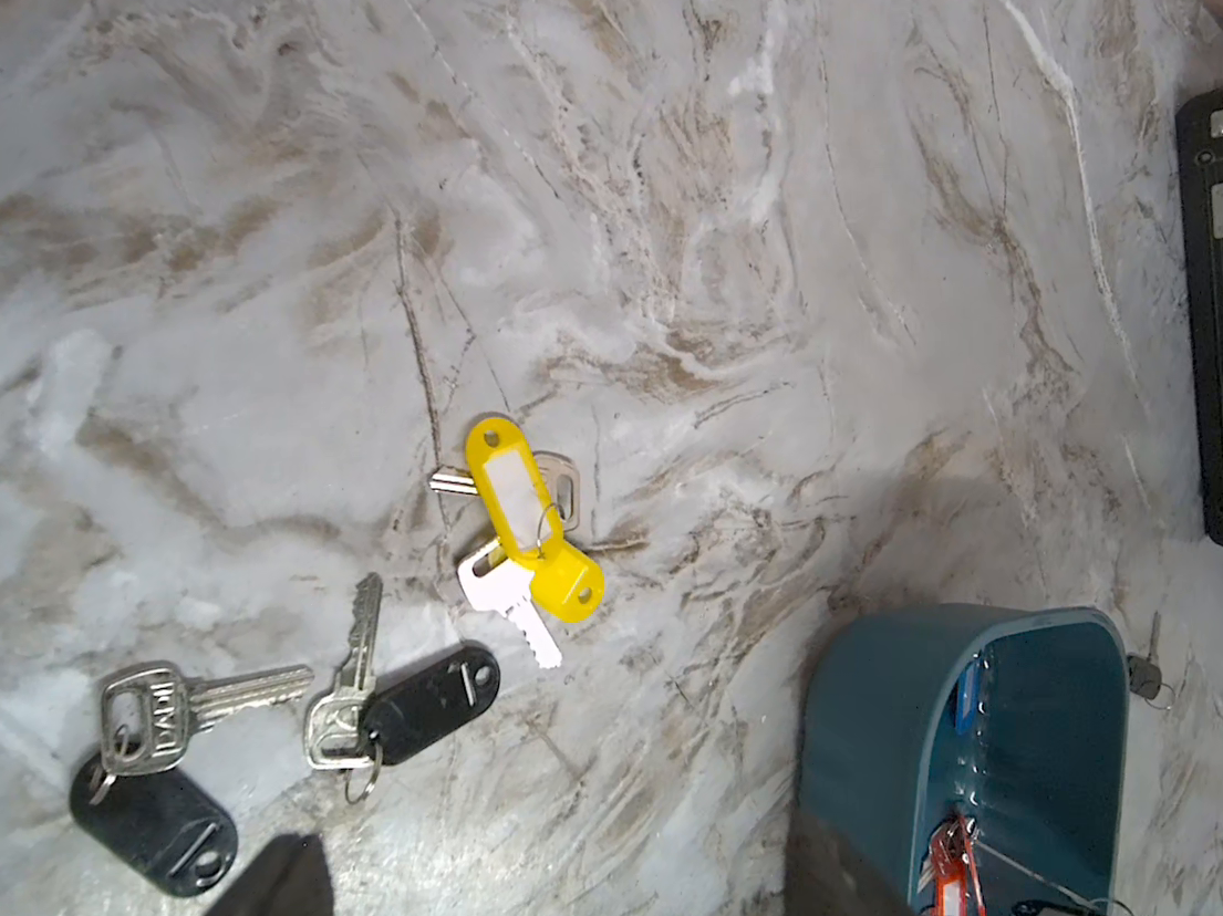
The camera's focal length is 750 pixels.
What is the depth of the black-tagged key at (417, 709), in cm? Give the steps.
Real size ≈ 4.5 cm
Edges: (368, 738), (497, 664)
Size in the image = √((497 − 368)² + (738 − 664)²) = 149 px
Distance from the camera = focal length × real size / size in the image = 750 × 4.5 / 149 = 22.7 cm
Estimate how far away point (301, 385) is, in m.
0.213
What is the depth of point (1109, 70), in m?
0.440
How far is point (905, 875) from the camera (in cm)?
27.2
